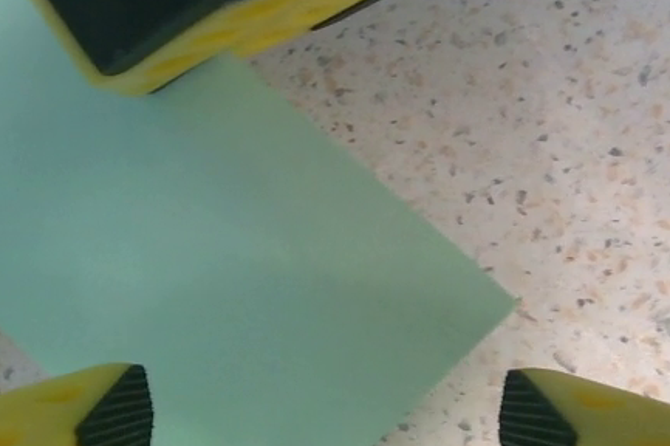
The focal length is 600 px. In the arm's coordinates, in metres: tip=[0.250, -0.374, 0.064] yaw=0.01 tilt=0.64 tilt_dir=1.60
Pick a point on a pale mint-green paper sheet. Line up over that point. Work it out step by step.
Pale mint-green paper sheet: pixel (184, 233)
Spot straight below the gripper: (329, 361)
Gap right in the picture ~ -0.031 m
Gap up in the picture ~ 0.027 m
Picture right, in the arm's axes = (cos(yaw), sin(yaw)) = (cos(0.01), sin(0.01)) = (1.000, 0.010)
Picture up, in the arm's axes = (-sin(yaw), cos(yaw)) = (-0.010, 1.000)
Move = gap right * picture right + gap up * picture up = -0.031 * (1.000, 0.010) + 0.027 * (-0.010, 1.000) = (-0.031, 0.027) m
New position = tip + move = (0.250, -0.374) + (-0.031, 0.027) = (0.219, -0.347) m
Distance to move = sqrt((-0.031)**2 + 0.027**2) = 0.041 m
Lined up to begin with (within 0.02 m)? 0.041 >= 0.02, so no
